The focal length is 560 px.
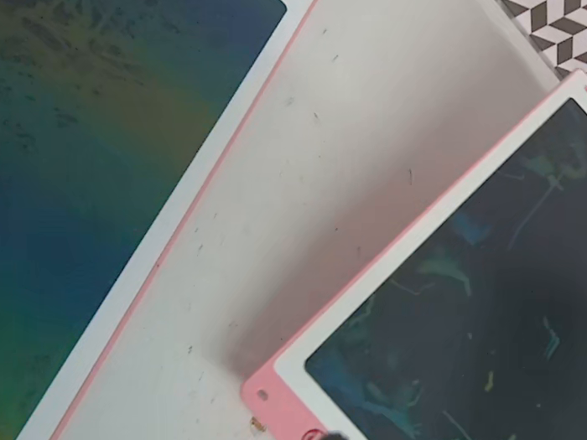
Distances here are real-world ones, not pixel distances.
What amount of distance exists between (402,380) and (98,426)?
0.117 metres

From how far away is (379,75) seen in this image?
38.8 centimetres

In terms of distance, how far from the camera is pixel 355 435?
0.243m

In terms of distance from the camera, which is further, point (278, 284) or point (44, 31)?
point (278, 284)

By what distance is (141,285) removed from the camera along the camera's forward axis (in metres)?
0.273

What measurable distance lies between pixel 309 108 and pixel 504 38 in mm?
257

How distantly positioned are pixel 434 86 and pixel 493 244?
178 mm

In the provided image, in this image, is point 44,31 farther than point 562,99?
No

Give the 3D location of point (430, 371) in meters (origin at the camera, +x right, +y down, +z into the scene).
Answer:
(0.063, 0.065, 0.258)

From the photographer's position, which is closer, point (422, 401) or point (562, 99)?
point (422, 401)

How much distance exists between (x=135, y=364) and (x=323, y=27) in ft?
0.679

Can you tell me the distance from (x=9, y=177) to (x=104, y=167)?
3.2cm

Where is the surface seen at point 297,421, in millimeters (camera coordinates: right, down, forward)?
(5, 75, 249)

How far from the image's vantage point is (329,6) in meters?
0.367

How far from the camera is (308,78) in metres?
0.346

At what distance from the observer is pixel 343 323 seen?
0.252 metres

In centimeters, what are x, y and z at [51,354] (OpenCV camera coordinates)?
(-8.2, 4.4, 25.3)

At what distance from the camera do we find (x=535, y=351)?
0.896ft

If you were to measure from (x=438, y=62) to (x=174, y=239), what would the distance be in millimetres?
251

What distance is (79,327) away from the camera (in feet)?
0.849

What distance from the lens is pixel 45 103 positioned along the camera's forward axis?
255 millimetres
